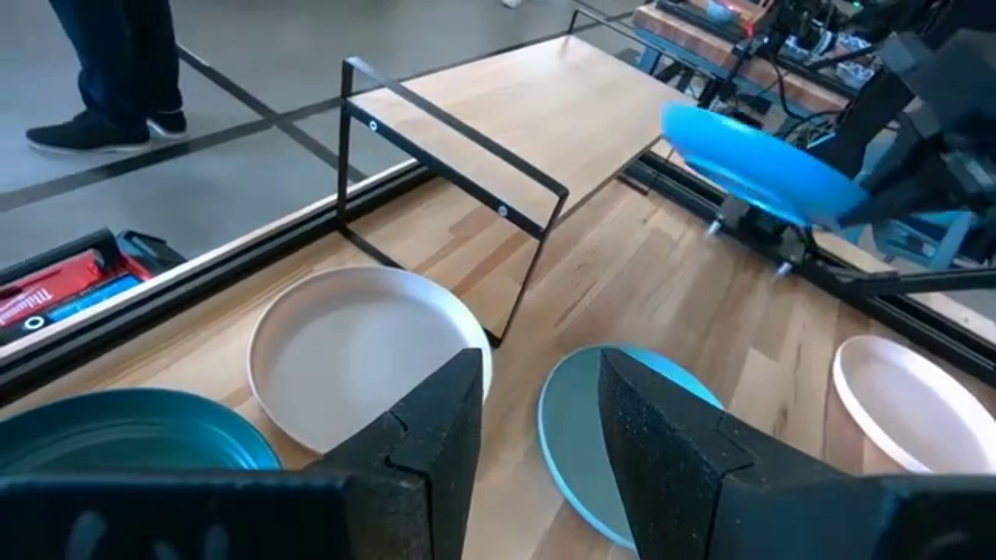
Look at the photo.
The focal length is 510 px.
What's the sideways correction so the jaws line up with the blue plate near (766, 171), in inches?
Right: 7.2in
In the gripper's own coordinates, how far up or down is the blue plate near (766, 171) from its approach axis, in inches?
Up: 0.3in
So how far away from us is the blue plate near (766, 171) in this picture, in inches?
Approx. 14.4in
